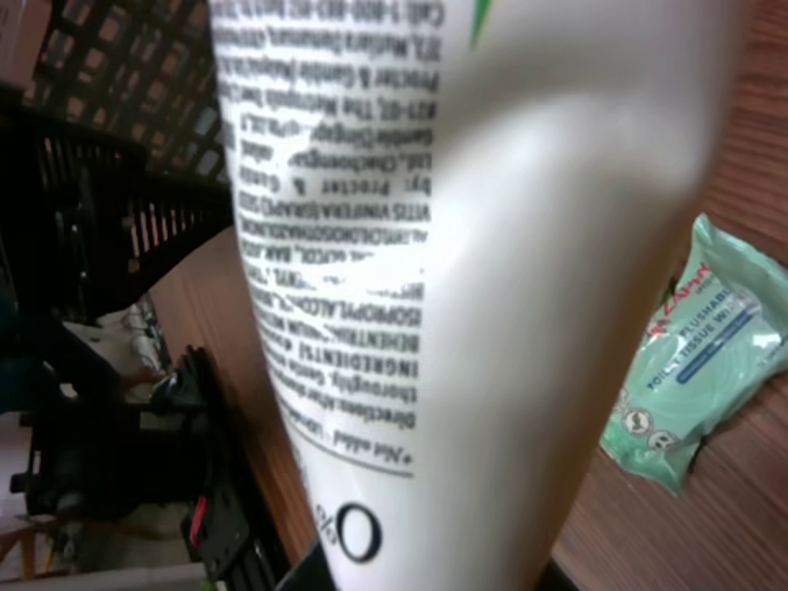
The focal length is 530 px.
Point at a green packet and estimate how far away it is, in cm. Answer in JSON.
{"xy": [739, 322], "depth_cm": 23.6}
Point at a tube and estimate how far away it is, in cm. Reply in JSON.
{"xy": [470, 138], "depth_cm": 4.8}
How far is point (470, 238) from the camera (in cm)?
5.0
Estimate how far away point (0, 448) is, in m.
0.367
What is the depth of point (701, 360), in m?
0.241
